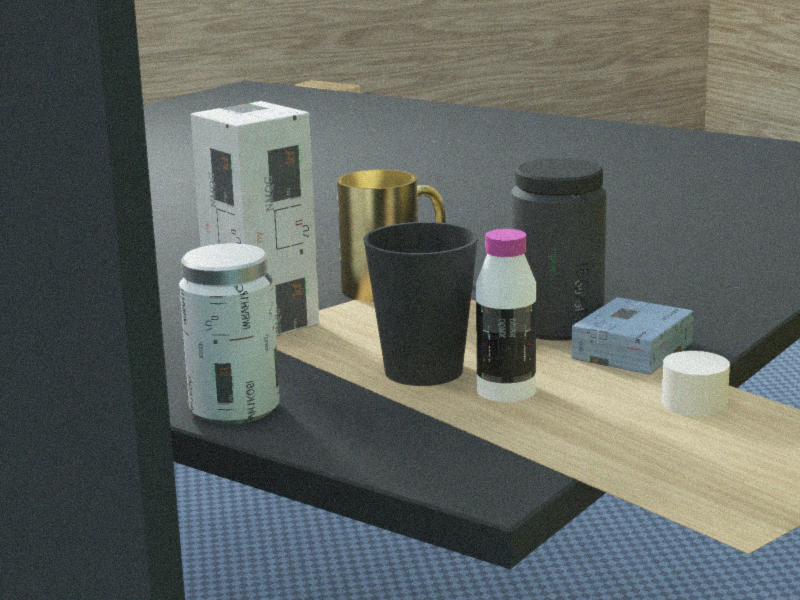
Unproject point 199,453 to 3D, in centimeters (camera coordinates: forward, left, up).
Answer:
(105.4, 14.7, -11.2)

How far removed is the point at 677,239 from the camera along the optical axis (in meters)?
1.49

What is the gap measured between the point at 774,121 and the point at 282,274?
14.034ft

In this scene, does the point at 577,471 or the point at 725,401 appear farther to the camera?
the point at 725,401

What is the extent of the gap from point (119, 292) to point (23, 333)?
70 millimetres

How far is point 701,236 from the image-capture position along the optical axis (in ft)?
4.90

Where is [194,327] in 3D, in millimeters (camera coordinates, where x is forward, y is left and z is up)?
(1044, 149, -20)

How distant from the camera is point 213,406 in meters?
1.06

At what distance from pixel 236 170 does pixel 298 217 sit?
7.5 centimetres

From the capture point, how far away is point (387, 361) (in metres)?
1.14

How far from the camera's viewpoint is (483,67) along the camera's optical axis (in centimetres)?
494.5

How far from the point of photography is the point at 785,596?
7.506 ft

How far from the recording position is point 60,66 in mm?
561

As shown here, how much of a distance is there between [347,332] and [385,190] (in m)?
0.14

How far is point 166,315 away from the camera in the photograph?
1.30 m

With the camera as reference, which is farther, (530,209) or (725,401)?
(530,209)

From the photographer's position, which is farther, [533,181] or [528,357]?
[533,181]
